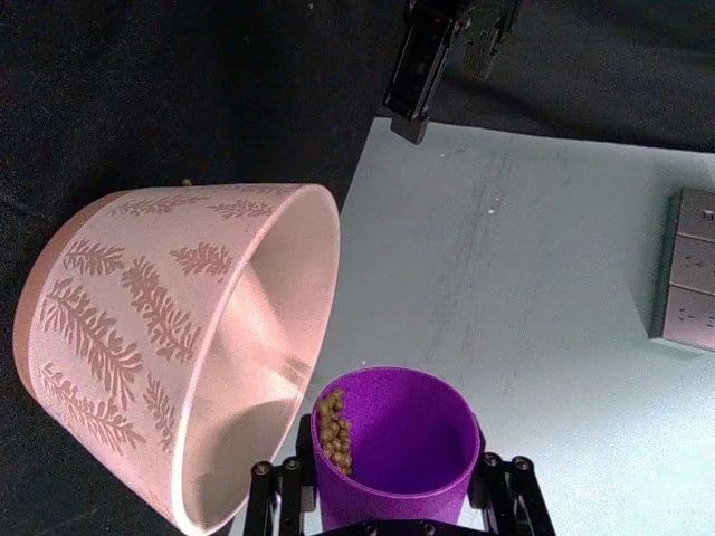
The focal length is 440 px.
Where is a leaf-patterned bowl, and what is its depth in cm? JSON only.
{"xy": [172, 313], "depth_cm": 12.0}
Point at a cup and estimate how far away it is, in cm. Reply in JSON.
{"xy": [416, 441], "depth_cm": 16.3}
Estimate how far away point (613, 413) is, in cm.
69.0
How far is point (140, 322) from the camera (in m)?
0.123
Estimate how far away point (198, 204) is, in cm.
14.6
